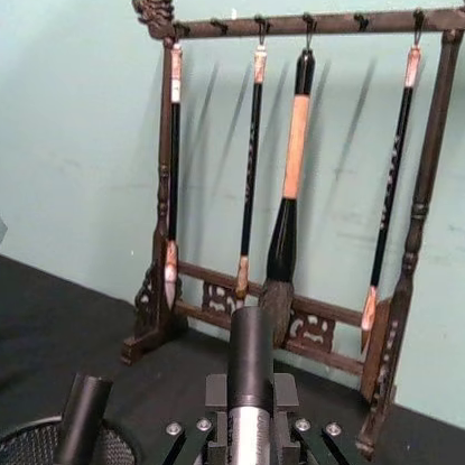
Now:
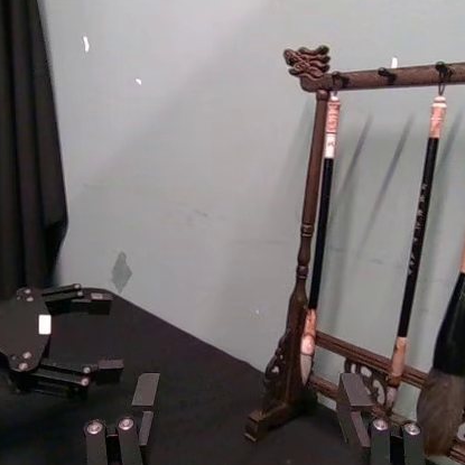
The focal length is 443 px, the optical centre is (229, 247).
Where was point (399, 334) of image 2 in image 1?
[242, 254]
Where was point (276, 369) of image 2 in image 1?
[145, 298]
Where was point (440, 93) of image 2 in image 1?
[261, 43]
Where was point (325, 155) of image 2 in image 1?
[172, 99]
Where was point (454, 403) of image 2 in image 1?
[282, 304]
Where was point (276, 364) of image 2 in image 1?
[144, 294]
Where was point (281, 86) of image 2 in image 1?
[138, 35]
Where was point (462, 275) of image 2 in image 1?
[283, 199]
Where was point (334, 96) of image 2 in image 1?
[176, 44]
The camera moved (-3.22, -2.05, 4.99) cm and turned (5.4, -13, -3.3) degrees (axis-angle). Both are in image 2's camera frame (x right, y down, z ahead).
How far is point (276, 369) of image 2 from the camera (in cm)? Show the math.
In image 1: (145, 298)
Lens distortion: small
With the camera's turn undone = (145, 298) rotated by (-5.4, 13, 3.3) degrees = (242, 338)
Parallax in x = 242 - 276 = -34 px
Pixels from centre = 242 - 229 = 13 px
Depth = (focal length × move right - pixels from centre × move ahead) / parallax = (443 × (-3.22) - 13 × 4.99) / (-34) = (-1426.46 - 64.87) / (-34) = -1491.33 / (-34) = 43.9 cm
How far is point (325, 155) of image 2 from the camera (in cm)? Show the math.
In image 1: (172, 99)
Lens distortion: small
With the camera's turn undone = (172, 99) rotated by (-5.4, 13, 3.3) degrees = (280, 144)
Parallax in x = 280 - 325 = -45 px
Pixels from centre = 280 - 229 = 51 px
Depth = (focal length × move right - pixels from centre × move ahead) / parallax = (443 × (-3.22) - 51 × 4.99) / (-45) = (-1426.46 - 254.49) / (-45) = -1680.95 / (-45) = 37.4 cm
